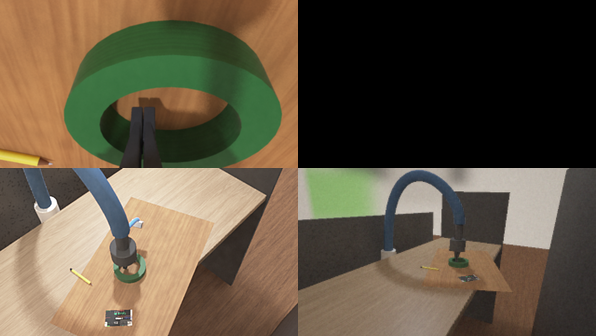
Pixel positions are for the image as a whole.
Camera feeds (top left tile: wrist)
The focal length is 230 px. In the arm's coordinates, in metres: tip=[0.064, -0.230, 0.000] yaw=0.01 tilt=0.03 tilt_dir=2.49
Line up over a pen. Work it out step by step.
Pen: pixel (2, 154)
Spot straight below the gripper: (144, 99)
Error right in the image ~ -0.125 m
Error up in the image ~ -0.075 m
Image right, in the arm's axes = (cos(yaw), sin(yaw)) = (cos(0.01), sin(0.01)) = (1.000, 0.010)
Image up, in the arm's axes = (-sin(yaw), cos(yaw)) = (-0.010, 1.000)
Move = error right * image right + error up * image up = -0.125 * (1.000, 0.010) + (-0.075) * (-0.010, 1.000) = (-0.124, -0.076) m
Target = tip + move = (0.064, -0.230) + (-0.124, -0.076) = (-0.060, -0.306) m
Length of the move = sqrt((-0.124)**2 + (-0.076)**2) = 0.145 m
Lined up to begin with (within 0.02 m)? 0.145 >= 0.02, so no
